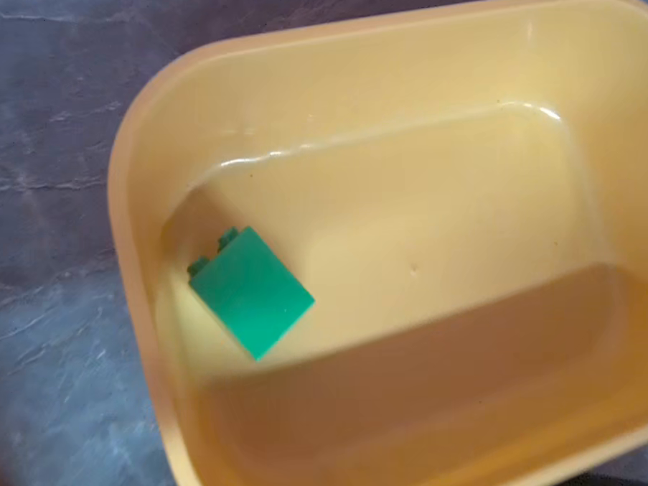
Operator: Determine whether the green lego is wider than 5 centimetres. (Y/N)
Robot: N
